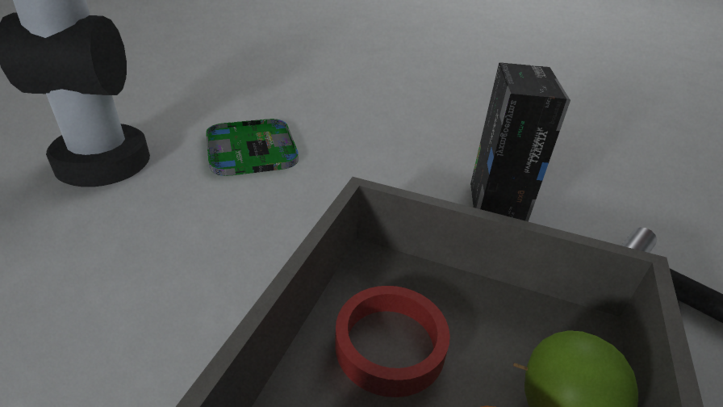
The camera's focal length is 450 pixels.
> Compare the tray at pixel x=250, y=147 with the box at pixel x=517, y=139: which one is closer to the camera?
box
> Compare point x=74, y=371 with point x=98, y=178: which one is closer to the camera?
point x=74, y=371
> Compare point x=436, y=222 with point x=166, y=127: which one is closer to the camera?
point x=436, y=222
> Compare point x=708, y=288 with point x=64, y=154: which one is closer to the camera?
point x=708, y=288
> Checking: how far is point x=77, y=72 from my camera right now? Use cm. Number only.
48.5
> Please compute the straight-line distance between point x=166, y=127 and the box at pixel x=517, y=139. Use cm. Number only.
52.4
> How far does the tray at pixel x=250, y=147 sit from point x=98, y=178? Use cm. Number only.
19.9
